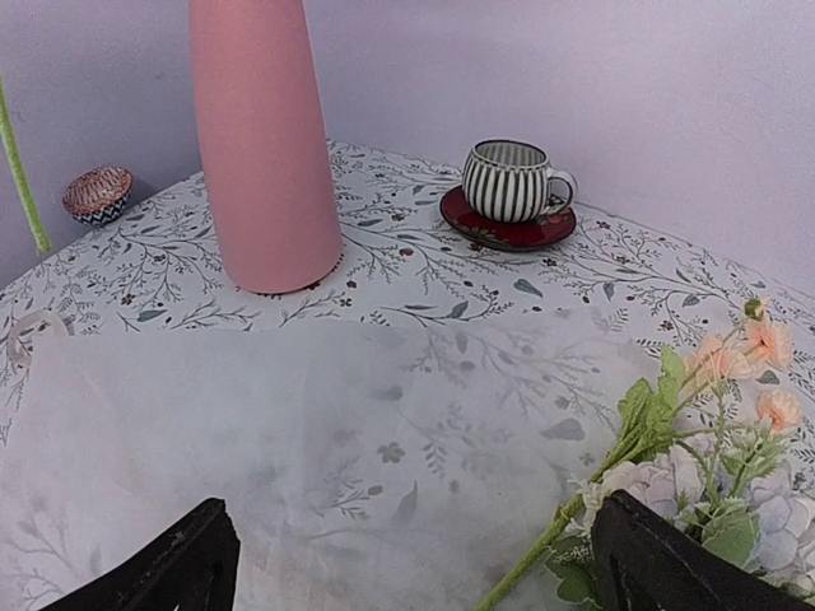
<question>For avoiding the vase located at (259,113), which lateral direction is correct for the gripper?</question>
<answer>right</answer>
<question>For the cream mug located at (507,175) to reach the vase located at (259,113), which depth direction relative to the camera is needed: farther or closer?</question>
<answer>closer</answer>
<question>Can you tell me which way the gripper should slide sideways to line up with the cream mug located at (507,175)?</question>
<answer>right</answer>
